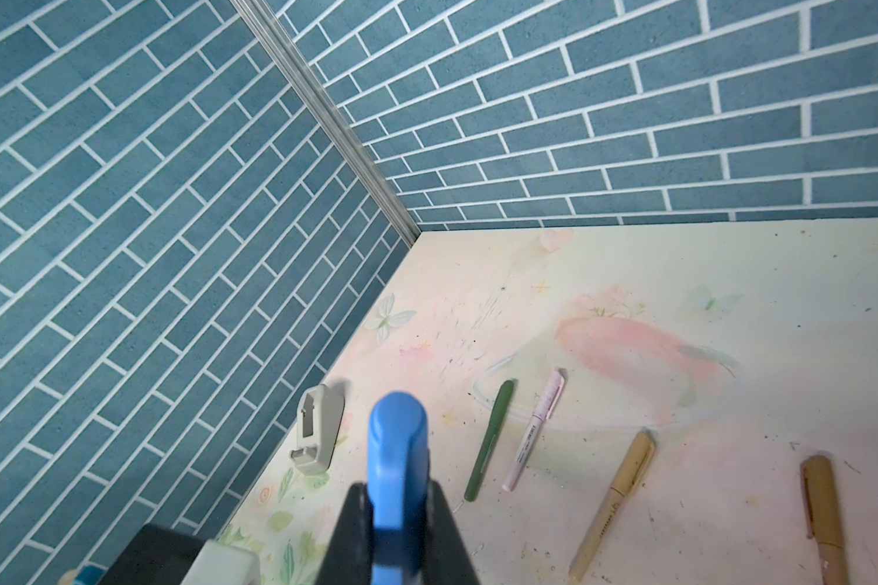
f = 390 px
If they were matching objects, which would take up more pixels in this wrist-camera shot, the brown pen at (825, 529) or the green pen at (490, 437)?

The brown pen

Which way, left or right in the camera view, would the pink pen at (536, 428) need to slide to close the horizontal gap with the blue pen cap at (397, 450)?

Left

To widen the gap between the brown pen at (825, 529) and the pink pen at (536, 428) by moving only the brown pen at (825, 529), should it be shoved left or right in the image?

Right

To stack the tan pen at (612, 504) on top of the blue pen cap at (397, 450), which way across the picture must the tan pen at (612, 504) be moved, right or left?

Left

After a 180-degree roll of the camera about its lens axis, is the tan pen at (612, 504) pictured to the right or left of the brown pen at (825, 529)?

Right

